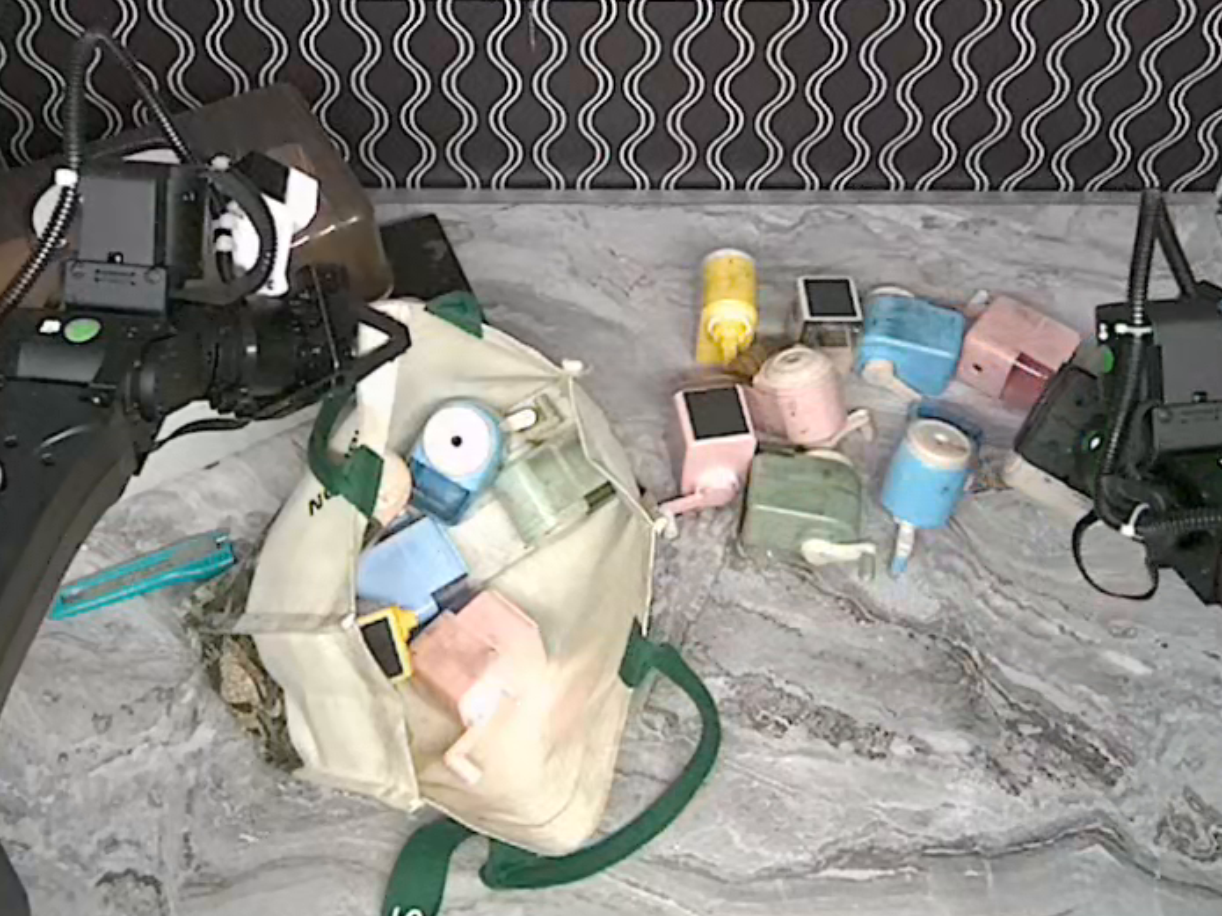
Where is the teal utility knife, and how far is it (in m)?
(215, 552), 0.986 m
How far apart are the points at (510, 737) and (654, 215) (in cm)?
52.9
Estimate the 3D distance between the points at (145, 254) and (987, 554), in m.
0.673
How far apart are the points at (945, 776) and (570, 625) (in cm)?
27.4
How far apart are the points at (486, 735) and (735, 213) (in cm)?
56.6
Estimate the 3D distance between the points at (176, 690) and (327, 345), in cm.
36.1
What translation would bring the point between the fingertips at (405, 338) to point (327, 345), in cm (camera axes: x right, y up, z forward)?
-3.0, -0.4, -10.7
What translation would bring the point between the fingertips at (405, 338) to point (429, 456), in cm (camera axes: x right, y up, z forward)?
0.6, -8.2, 10.0
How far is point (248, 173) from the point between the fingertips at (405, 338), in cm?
14.0
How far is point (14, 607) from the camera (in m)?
0.576
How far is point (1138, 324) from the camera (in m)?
0.675
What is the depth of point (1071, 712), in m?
0.917
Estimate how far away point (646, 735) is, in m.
0.911
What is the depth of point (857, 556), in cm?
94.7
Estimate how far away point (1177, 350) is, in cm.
67.1
